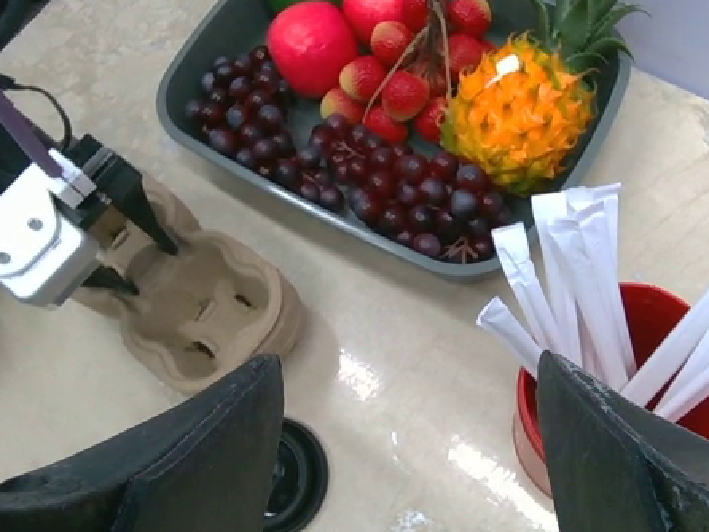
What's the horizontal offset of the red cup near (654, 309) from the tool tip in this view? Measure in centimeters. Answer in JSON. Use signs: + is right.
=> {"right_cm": 12.5}
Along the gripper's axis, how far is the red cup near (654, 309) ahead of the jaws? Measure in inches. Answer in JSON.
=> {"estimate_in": 4.6}
